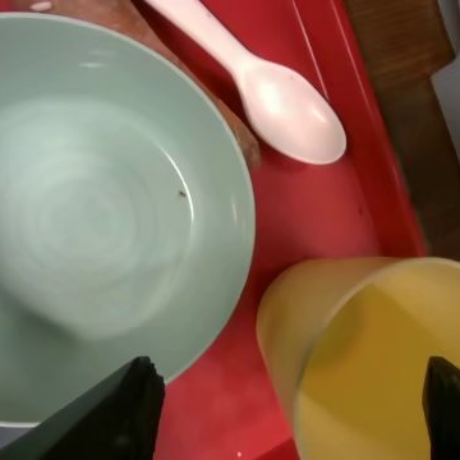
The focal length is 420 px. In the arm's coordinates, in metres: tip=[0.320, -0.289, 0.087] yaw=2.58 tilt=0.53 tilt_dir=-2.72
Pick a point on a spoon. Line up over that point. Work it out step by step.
Spoon: at (290, 115)
Where the gripper would land: (226, 302)
Offset right in the image ≈ 0.026 m
Offset up in the image ≈ 0.081 m
Image right, in the arm's axes = (cos(yaw), sin(yaw)) = (cos(2.58), sin(2.58)) = (-0.846, 0.533)
Image up, in the arm's axes = (-sin(yaw), cos(yaw)) = (-0.533, -0.846)
Move = offset right × image right + offset up × image up = 0.026 × (-0.846, 0.533) + 0.081 × (-0.533, -0.846) = (-0.065, -0.055) m
Goal = tip + move = (0.320, -0.289) + (-0.065, -0.055) = (0.255, -0.344) m
Distance to move = √((-0.065)² + (-0.055)²) = 0.085 m
Lined up before moving (within 0.02 m)? 0.085 ≥ 0.02, so no
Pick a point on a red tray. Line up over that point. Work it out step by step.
Red tray: at (334, 210)
Where the gripper would land: (226, 302)
Offset right in the image ≈ 0.052 m
Offset up in the image ≈ 0.042 m
Image right, in the arm's axes = (cos(yaw), sin(yaw)) = (cos(2.58), sin(2.58)) = (-0.846, 0.533)
Image up, in the arm's axes = (-sin(yaw), cos(yaw)) = (-0.533, -0.846)
Move = offset right × image right + offset up × image up = 0.052 × (-0.846, 0.533) + 0.042 × (-0.533, -0.846) = (-0.066, -0.008) m
Goal = tip + move = (0.320, -0.289) + (-0.066, -0.008) = (0.254, -0.297) m
Distance to move = √((-0.066)² + (-0.008)²) = 0.066 m
Lined up before moving (within 0.02 m)? 0.066 ≥ 0.02, so no
